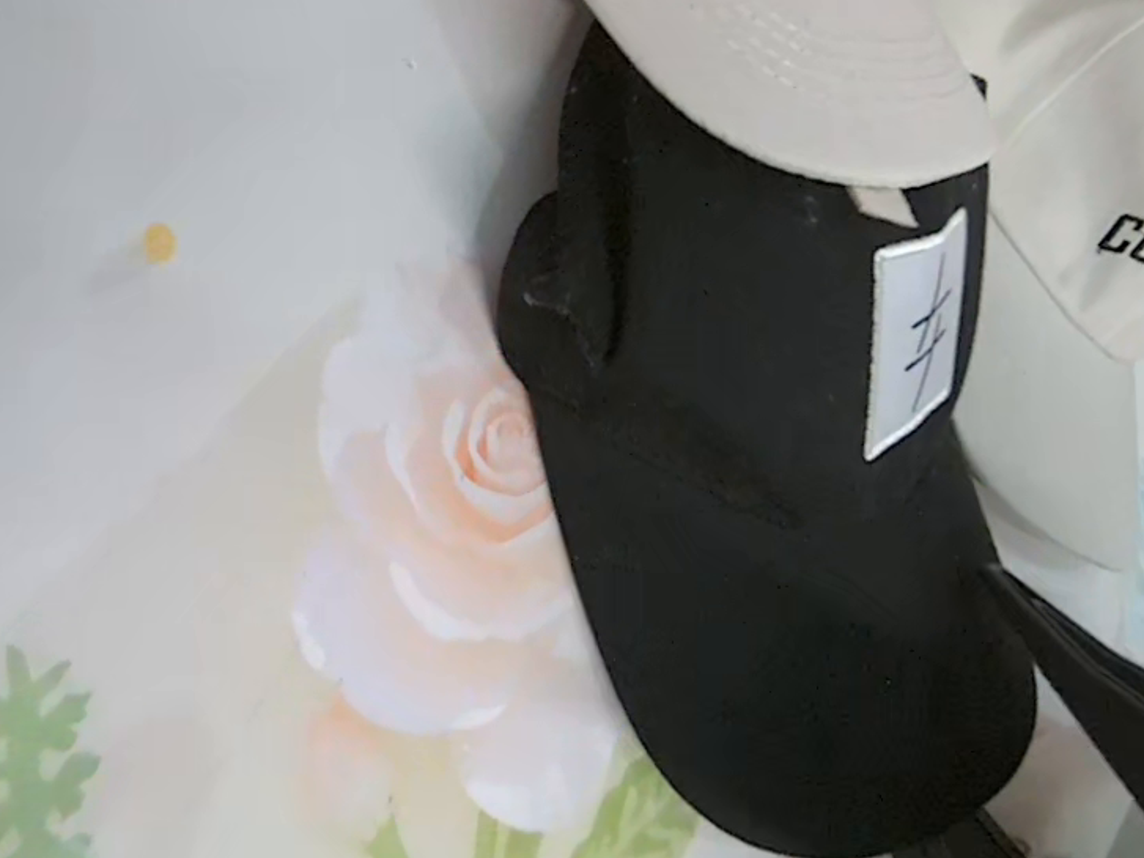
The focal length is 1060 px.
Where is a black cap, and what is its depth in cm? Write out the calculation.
Position in the image: (740, 336)
Edges: (731, 148), (798, 855)
Span in pixels = √((798 - 731)² + (855 - 148)²) = 710 px
True span ≈ 16.3 cm
Distance = focal length × true span / span in pixels = 1060 × 16.3 / 710 = 24.3 cm
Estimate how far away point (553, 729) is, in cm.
23.4
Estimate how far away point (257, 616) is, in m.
0.193
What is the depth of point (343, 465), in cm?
20.8
